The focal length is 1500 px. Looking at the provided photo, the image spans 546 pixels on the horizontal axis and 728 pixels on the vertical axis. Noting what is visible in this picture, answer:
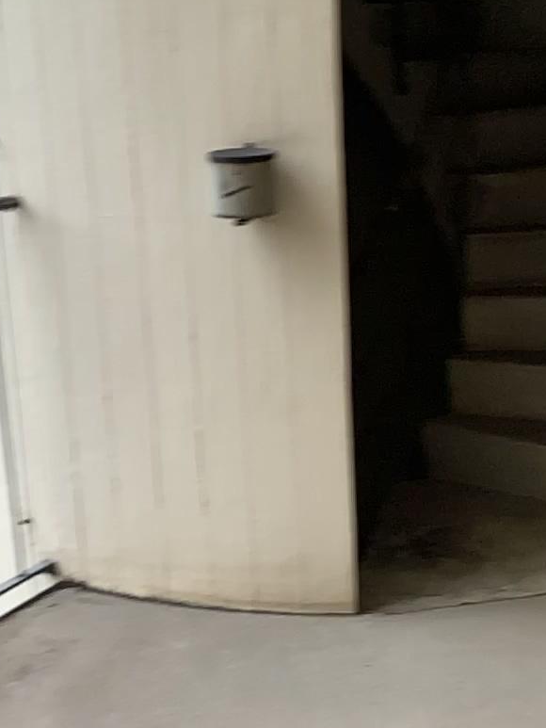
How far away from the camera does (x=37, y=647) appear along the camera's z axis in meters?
3.59

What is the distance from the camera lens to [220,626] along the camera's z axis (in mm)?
3662

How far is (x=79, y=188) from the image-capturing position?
3655 millimetres

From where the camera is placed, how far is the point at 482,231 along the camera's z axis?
16.2 feet

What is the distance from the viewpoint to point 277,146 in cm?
347

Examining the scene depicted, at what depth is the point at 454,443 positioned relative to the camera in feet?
15.6

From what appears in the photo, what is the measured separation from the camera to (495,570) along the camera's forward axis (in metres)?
4.00

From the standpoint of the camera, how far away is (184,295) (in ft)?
11.9
